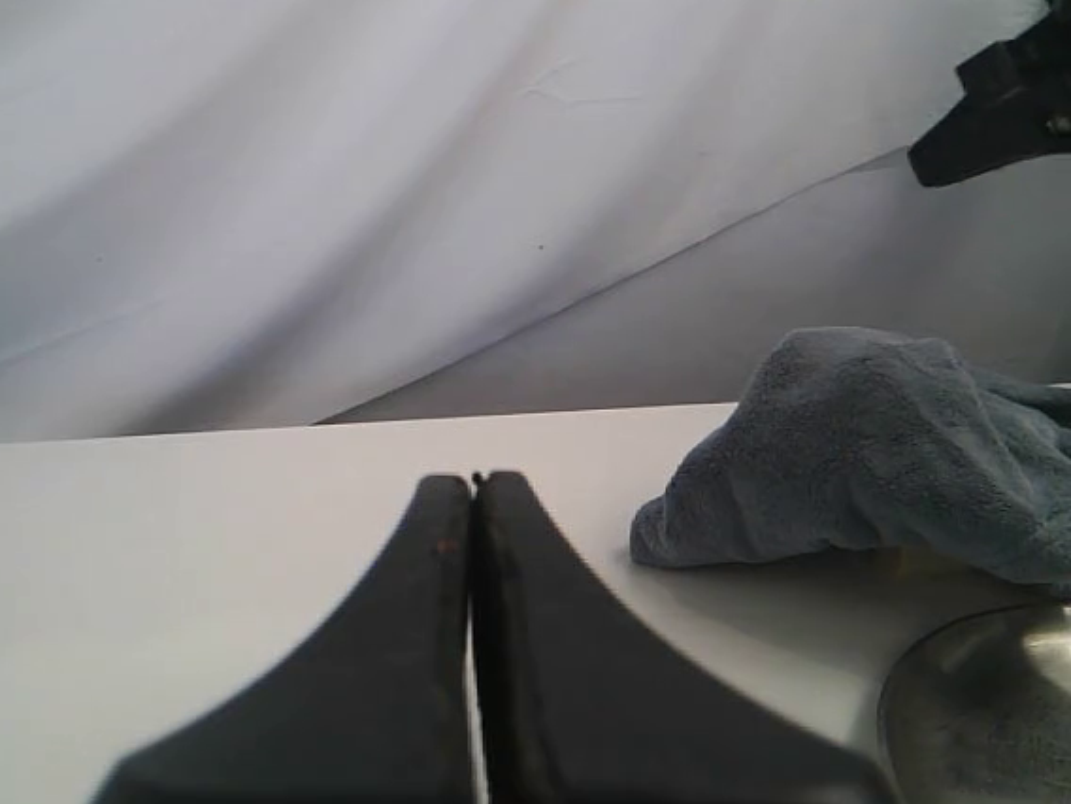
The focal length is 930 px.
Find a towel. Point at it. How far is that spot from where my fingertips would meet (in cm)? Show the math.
Where the fingertips would meet: pixel (477, 577), depth: about 12.0 cm
Towel: pixel (873, 457), depth: about 32.1 cm
Ahead = object depth - fingertip depth = 32.1 - 12.0 = 20.1 cm
Right of the fingertips: about 13.9 cm
Down from the fingertips: about 1.2 cm
Total distance = sqrt(ahead^2 + right^2 + down^2) = sqrt(20.1^2 + 13.9^2 + 1.2^2) = 24.5 cm
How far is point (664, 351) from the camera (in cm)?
79.7
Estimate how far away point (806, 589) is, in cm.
39.3
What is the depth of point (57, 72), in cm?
59.9
